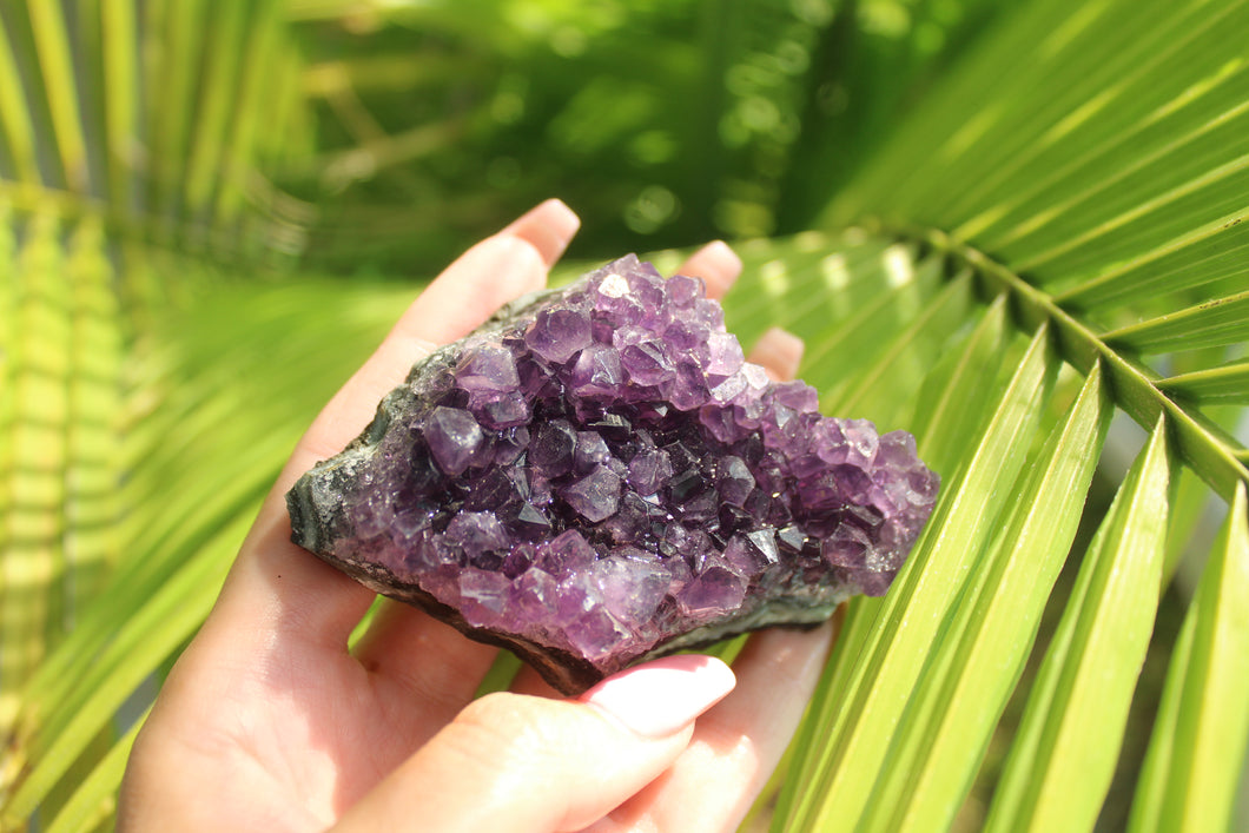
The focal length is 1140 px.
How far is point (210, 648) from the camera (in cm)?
14.9
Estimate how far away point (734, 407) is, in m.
0.163
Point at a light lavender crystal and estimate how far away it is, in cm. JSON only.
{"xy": [612, 486], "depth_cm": 15.2}
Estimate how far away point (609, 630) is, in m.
0.146
